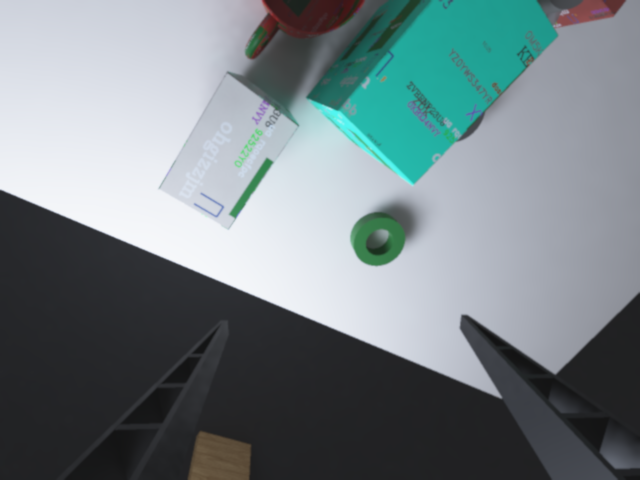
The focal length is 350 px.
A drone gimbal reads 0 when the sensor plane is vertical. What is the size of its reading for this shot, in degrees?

65

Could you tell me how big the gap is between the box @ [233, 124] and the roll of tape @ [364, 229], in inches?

5.1

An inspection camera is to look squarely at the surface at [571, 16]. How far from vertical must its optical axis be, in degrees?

90

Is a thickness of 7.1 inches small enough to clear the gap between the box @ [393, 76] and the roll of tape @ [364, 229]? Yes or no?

No.

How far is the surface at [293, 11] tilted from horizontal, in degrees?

0

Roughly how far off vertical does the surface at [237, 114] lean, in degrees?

90

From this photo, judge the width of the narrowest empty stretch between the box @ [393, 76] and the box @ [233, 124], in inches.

0.8

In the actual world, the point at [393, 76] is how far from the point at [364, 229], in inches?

8.7

